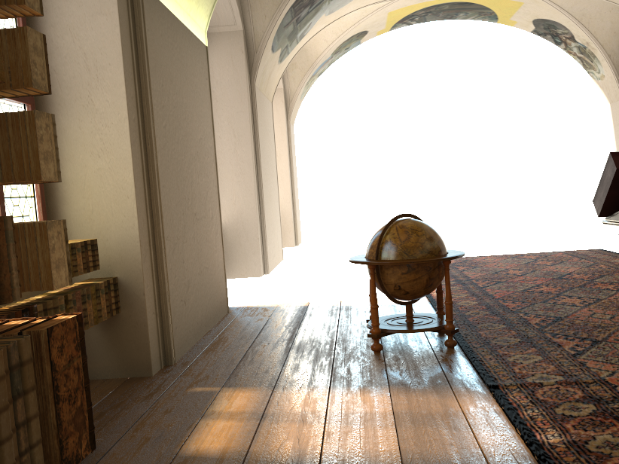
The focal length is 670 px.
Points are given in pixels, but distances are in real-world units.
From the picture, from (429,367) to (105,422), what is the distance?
2944 mm

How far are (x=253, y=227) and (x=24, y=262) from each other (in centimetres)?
1193

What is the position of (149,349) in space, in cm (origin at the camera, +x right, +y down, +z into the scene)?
(-160, 118, 673)

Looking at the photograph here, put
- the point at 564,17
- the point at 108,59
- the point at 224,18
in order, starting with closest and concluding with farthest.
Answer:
the point at 108,59
the point at 224,18
the point at 564,17

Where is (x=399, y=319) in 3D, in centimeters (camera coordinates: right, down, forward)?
(103, 100, 755)

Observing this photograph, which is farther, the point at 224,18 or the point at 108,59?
the point at 224,18

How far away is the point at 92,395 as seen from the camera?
6.22 meters

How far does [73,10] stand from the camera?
21.6ft

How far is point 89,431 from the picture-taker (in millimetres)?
2804

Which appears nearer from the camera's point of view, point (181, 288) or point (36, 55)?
point (36, 55)

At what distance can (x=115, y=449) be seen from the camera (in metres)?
4.77

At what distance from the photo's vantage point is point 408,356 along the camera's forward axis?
6763 mm

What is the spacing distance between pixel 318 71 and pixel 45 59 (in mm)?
20984

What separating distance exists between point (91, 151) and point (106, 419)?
104 inches

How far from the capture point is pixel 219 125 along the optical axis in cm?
1445

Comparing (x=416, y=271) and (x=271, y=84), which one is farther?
(x=271, y=84)

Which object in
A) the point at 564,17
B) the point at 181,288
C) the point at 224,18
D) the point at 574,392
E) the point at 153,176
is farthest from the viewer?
the point at 564,17

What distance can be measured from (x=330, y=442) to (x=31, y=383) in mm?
2603

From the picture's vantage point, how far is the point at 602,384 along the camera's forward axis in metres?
5.30

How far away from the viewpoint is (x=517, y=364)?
610 cm

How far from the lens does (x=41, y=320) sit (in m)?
2.81

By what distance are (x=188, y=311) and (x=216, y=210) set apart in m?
2.34

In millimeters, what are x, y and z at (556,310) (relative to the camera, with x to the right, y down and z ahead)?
(3176, 1012, 8444)
